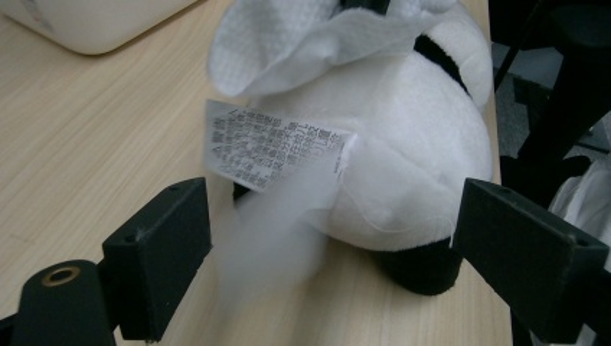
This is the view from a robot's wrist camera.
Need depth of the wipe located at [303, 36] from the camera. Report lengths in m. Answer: 0.116
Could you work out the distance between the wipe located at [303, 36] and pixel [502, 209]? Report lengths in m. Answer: 0.087
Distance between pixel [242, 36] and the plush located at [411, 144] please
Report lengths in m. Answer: 0.083
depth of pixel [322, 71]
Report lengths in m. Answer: 0.129
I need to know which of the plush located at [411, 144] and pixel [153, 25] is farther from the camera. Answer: pixel [153, 25]
